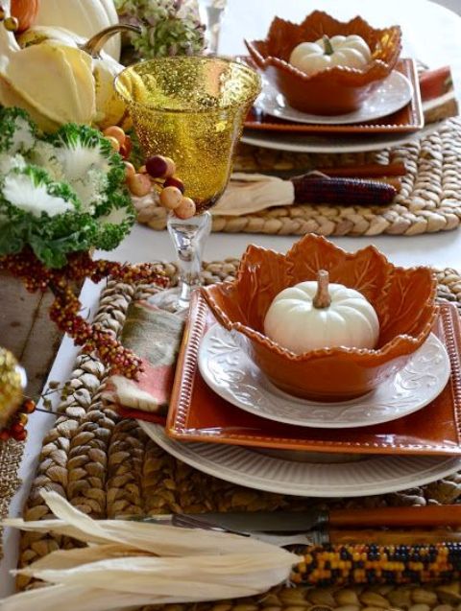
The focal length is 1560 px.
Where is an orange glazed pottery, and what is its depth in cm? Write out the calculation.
Position in the image: (337, 363)
Edge pixels: (206, 301), (431, 326)
Size in the image = √((431 − 206)² + (326 − 301)²) = 226 px
Actual size ≈ 16.8 cm
Distance from the camera = focal length × actual size ÷ size in the image = 1560 × 16.8 ÷ 226 = 116.0 cm
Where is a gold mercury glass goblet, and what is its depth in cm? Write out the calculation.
Position in the image: (191, 139)
Edge pixels: (187, 304), (189, 57)
Size in the image = √((189 − 187)² + (304 − 57)²) = 247 px
Actual size ≈ 20.1 cm
Distance from the camera = focal length × actual size ÷ size in the image = 1560 × 20.1 ÷ 247 = 126.9 cm
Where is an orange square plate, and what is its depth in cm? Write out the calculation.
Position in the image: (376, 126)
Edge pixels: (245, 126), (422, 106)
Size in the image = √((422 − 245)² + (126 − 106)²) = 178 px
Actual size ≈ 18.1 cm
Distance from the camera = focal length × actual size ÷ size in the image = 1560 × 18.1 ÷ 178 = 158.6 cm
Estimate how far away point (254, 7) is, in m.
2.120
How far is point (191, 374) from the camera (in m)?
1.151
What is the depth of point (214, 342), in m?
1.175
